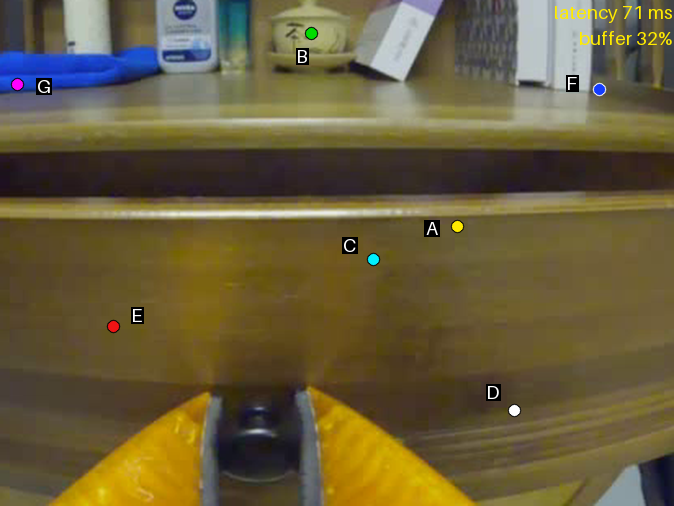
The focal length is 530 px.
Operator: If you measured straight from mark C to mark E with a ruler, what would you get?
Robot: 0.074 metres
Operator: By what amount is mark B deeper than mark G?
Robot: 0.084 metres
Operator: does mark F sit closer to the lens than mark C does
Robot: no
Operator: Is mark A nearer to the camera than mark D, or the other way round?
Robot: mark A
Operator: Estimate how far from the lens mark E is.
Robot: 0.137 metres
